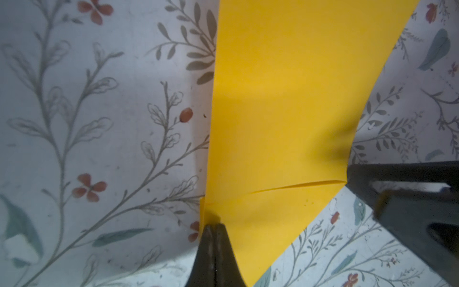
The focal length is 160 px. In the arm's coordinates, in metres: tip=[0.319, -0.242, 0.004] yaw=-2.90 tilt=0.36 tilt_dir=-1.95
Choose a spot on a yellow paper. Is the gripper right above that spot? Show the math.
Yellow paper: at (278, 99)
Going straight down, the gripper lands at: (213, 230)
Gap right in the picture ≈ 0.037 m
Gap up in the picture ≈ 0.073 m
Picture right, in the arm's axes = (cos(yaw), sin(yaw)) = (cos(-2.90), sin(-2.90)) = (-0.971, -0.239)
Picture up, in the arm's axes = (-sin(yaw), cos(yaw)) = (0.239, -0.971)
Move = gap right * picture right + gap up * picture up = 0.037 * (-0.971, -0.239) + 0.073 * (0.239, -0.971) = (-0.018, -0.080) m
Target = tip + move = (0.319, -0.242) + (-0.018, -0.080) = (0.301, -0.322) m
Length of the move = sqrt((-0.018)^2 + (-0.080)^2) = 0.082 m
Lined up (within 0.02 m)? 0.082 >= 0.02, so no
